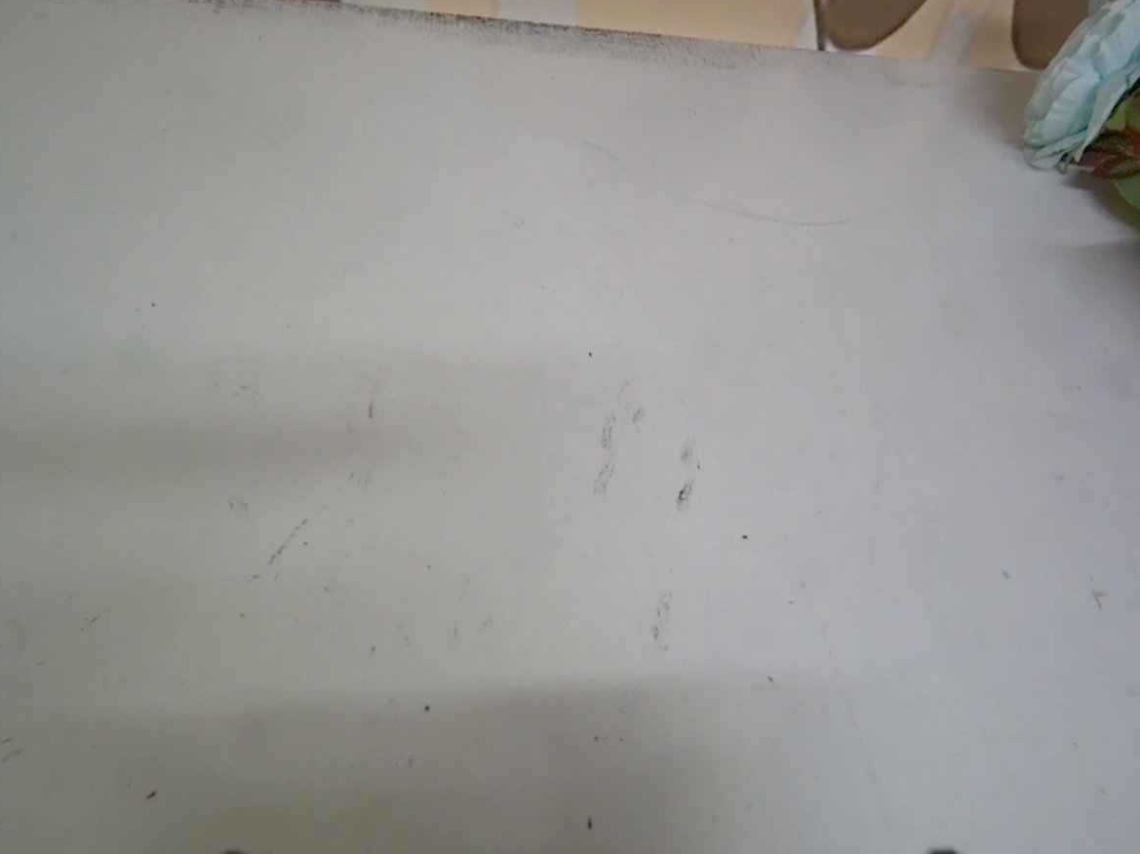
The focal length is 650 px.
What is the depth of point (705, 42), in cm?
34.8
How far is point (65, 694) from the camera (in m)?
0.15
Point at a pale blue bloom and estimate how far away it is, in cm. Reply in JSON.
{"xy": [1131, 33], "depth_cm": 28.4}
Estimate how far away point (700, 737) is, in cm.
15.9
